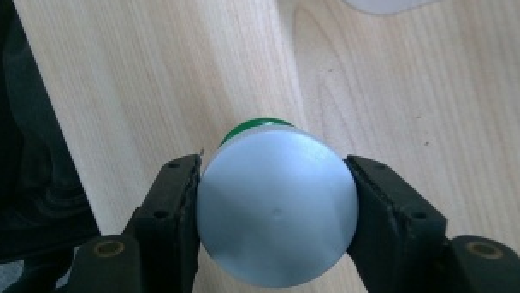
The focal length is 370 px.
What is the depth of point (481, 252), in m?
0.067
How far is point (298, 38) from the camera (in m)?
0.183
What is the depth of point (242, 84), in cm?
18.6
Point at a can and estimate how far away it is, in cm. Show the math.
Position in the image: (276, 213)
Edge pixels: (207, 166), (346, 250)
Size in the image = √((346 - 207)² + (250 - 166)²) = 162 px
Actual size ≈ 3.8 cm
Distance from the camera = focal length · actual size / size in the image = 370 · 3.8 / 162 = 8.7 cm
